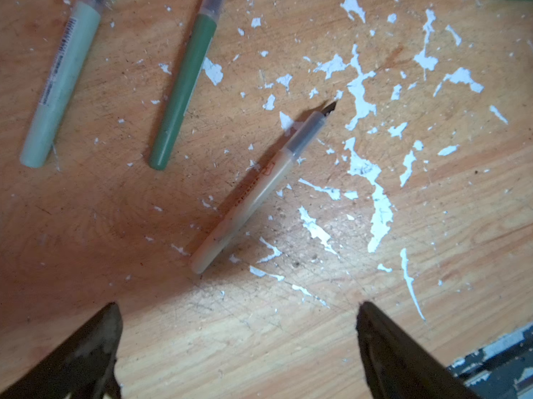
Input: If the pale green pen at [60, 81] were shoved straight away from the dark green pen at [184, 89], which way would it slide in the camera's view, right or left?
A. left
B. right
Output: A
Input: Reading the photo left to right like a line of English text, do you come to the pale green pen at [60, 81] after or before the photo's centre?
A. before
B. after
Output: A
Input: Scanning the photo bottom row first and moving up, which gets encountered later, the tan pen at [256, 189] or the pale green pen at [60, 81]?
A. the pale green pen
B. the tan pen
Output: A
